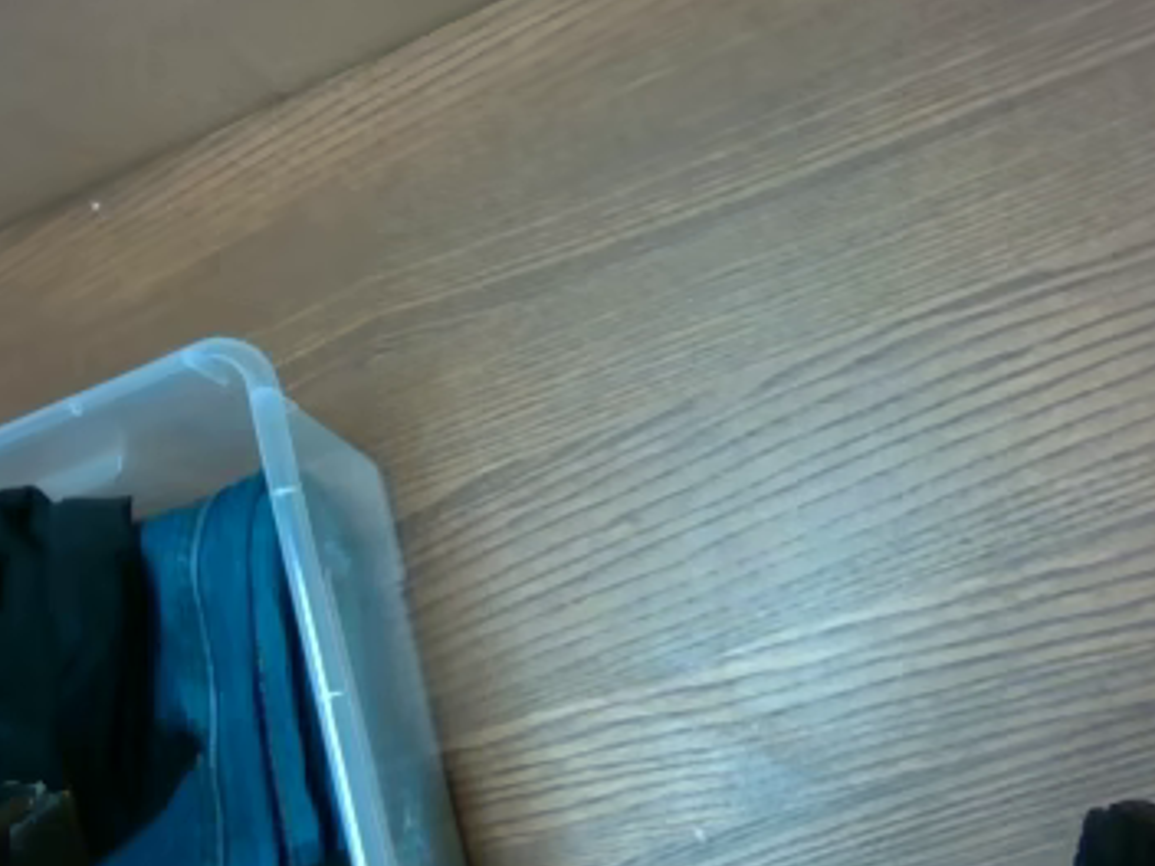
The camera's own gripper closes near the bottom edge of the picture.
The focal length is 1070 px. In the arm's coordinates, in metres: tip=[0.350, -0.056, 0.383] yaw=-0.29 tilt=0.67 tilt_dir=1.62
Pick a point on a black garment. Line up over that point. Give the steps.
Black garment: at (14, 618)
Going straight down, the gripper lands at: (806, 713)
Error right in the picture ~ -0.323 m
Error up in the picture ~ 0.037 m
Picture right, in the arm's axes = (cos(yaw), sin(yaw)) = (cos(-0.29), sin(-0.29)) = (0.958, -0.286)
Picture up, in the arm's axes = (-sin(yaw), cos(yaw)) = (0.286, 0.958)
Move = error right * picture right + error up * picture up = -0.323 * (0.958, -0.286) + 0.037 * (0.286, 0.958) = (-0.299, 0.128) m
Target = tip + move = (0.350, -0.056) + (-0.299, 0.128) = (0.051, 0.072) m
Length of the move = sqrt((-0.299)**2 + 0.128**2) = 0.325 m
Already lined up (within 0.02 m)? 0.325 >= 0.02, so no
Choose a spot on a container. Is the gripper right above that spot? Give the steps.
Container: at (182, 424)
Going straight down, the gripper lands at: (806, 713)
Error right in the picture ~ -0.258 m
Error up in the picture ~ 0.122 m
Picture right, in the arm's axes = (cos(yaw), sin(yaw)) = (cos(-0.29), sin(-0.29)) = (0.958, -0.286)
Picture up, in the arm's axes = (-sin(yaw), cos(yaw)) = (0.286, 0.958)
Move = error right * picture right + error up * picture up = -0.258 * (0.958, -0.286) + 0.122 * (0.286, 0.958) = (-0.212, 0.191) m
Target = tip + move = (0.350, -0.056) + (-0.212, 0.191) = (0.138, 0.135) m
Length of the move = sqrt((-0.212)**2 + 0.191**2) = 0.285 m
Lined up (within 0.02 m)? 0.285 >= 0.02, so no
